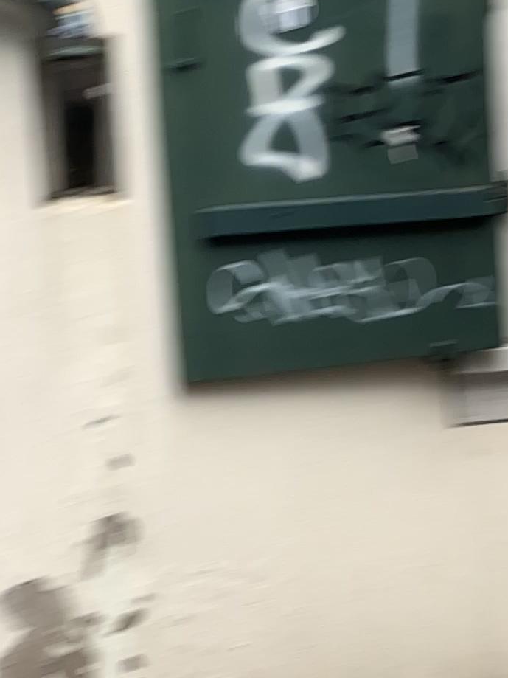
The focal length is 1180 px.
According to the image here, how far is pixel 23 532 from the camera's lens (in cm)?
253

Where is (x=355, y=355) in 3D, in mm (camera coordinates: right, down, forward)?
(220, 35, 2603)

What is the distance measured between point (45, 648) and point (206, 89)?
124cm

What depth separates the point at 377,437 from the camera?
270 cm

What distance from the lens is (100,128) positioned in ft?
8.12

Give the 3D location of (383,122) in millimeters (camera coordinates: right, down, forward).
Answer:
(277, -466, 2543)

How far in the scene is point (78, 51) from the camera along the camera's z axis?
2.42 metres

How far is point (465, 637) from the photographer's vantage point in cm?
280

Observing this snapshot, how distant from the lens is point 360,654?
2746mm

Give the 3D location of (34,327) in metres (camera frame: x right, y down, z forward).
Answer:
(-0.47, -0.02, 2.49)

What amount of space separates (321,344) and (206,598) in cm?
62

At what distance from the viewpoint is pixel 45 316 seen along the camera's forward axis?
2493 mm

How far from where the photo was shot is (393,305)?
2597 millimetres

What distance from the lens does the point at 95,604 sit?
2573 mm

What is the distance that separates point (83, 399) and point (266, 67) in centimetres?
81
